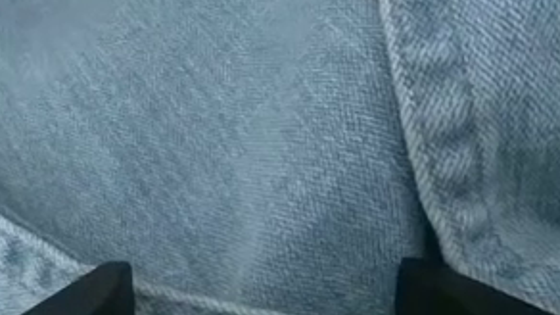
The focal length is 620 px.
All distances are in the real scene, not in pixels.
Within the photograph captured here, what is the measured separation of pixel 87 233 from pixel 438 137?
0.080 meters

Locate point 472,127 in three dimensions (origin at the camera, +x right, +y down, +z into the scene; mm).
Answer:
(36, -5, 123)

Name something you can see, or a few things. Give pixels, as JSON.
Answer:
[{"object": "denim", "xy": [208, 123]}]

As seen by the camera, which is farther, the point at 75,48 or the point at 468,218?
the point at 75,48

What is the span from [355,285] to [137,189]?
0.056 meters

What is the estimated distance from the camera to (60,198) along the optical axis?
14.6 cm

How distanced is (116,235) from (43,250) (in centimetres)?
1.7

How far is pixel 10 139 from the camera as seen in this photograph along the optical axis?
0.508 feet

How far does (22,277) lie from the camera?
0.131 meters

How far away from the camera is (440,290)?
0.092m

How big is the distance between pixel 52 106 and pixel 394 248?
9.3 cm

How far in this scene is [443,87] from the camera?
0.413 feet

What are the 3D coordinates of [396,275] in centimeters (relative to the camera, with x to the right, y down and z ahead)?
(2.3, 2.4, 12.7)

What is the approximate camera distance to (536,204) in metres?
0.120

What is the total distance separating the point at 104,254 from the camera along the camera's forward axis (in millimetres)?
138

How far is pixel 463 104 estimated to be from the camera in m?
0.124
